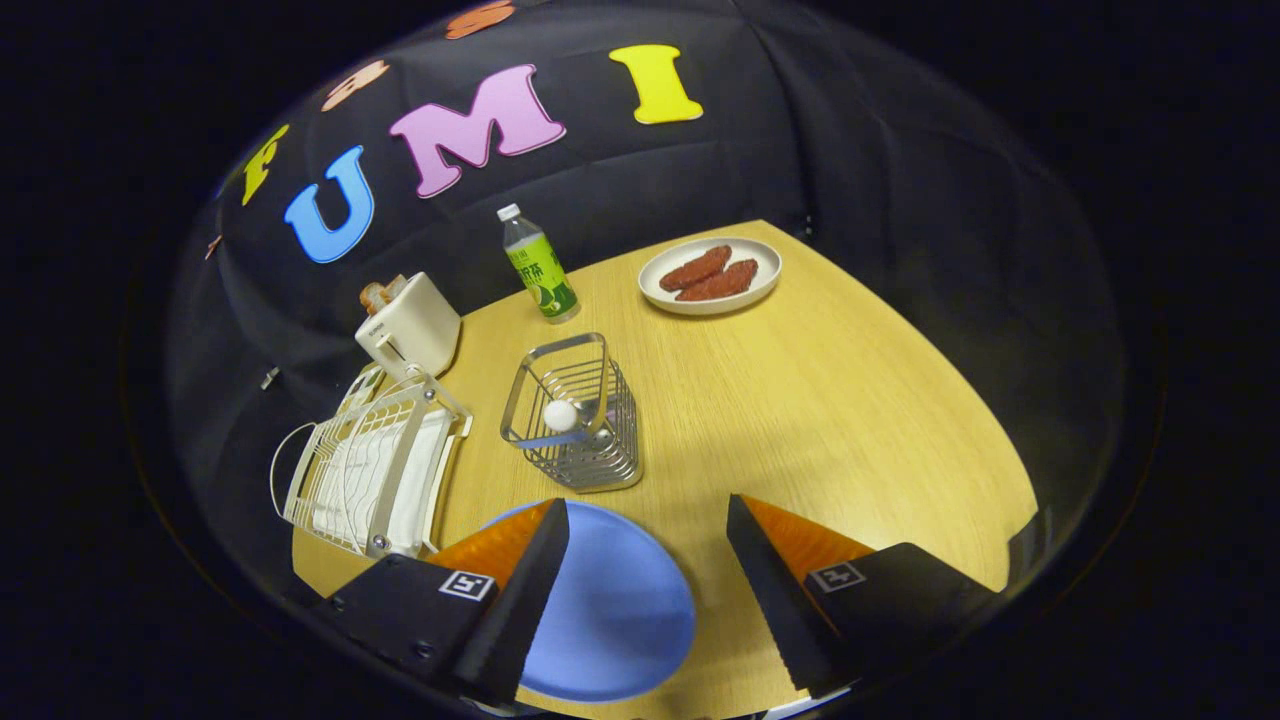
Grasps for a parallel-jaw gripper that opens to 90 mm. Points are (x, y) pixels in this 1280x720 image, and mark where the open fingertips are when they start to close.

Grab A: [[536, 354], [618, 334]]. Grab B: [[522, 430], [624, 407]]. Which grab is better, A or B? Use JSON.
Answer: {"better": "B", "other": "misses"}

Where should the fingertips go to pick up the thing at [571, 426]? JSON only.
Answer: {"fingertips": [[522, 408], [622, 383]]}

